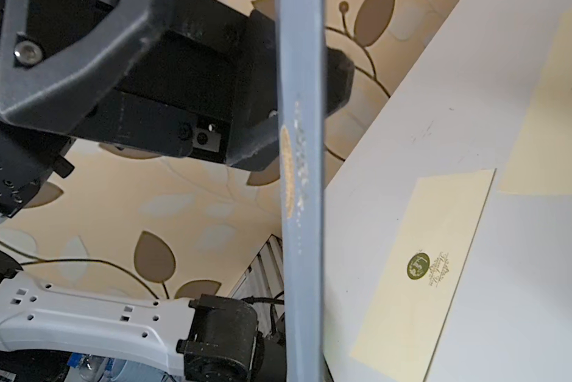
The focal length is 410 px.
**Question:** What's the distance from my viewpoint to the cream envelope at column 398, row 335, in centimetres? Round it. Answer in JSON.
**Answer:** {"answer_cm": 42}

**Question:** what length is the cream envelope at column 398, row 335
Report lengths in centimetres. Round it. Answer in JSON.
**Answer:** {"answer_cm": 22}

